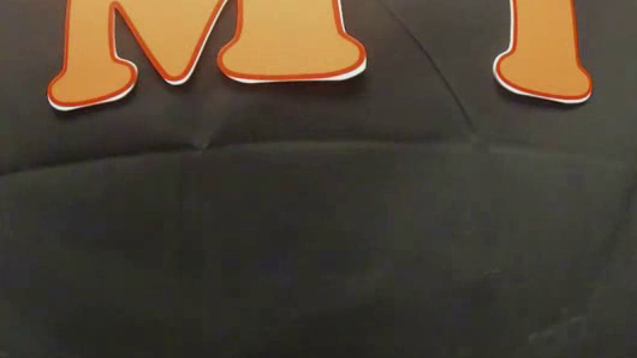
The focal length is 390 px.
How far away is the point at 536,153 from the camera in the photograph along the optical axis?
0.432 meters

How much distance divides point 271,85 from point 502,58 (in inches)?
10.78

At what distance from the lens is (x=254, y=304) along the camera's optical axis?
1.496 feet

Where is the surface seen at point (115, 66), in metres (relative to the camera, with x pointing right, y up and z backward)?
(-0.228, 0.165, -0.391)

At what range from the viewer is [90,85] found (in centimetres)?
39.4

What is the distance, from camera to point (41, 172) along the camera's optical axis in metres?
0.413

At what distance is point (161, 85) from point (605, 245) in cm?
64.9

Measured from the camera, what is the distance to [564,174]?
43.9 cm

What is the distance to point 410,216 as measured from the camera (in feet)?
1.451

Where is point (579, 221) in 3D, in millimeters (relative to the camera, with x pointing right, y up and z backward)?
(368, -44, -453)

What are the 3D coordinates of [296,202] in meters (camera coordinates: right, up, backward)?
(-0.025, -0.030, -0.434)

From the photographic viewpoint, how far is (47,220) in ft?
1.396

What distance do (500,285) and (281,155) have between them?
0.345 m

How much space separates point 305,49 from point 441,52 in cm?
15.0

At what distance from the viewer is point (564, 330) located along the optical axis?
490 mm

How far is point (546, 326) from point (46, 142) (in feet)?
2.546

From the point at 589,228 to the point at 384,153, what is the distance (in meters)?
0.333

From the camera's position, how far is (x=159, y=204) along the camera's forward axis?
428 mm
